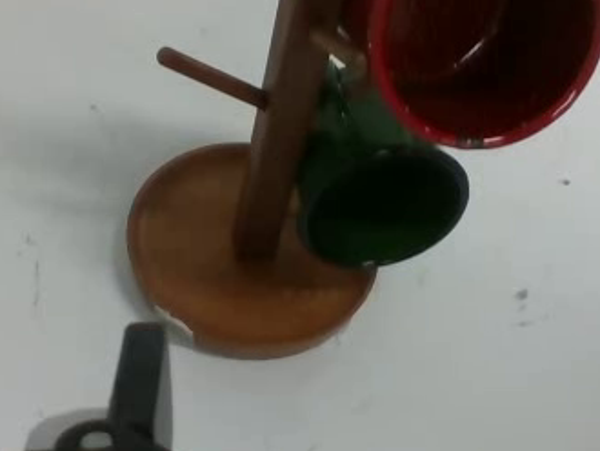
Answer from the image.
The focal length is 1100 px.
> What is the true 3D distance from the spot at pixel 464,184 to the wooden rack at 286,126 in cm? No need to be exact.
10 cm
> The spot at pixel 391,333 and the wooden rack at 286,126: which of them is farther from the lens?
The spot at pixel 391,333
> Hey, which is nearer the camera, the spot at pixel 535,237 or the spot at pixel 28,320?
The spot at pixel 28,320
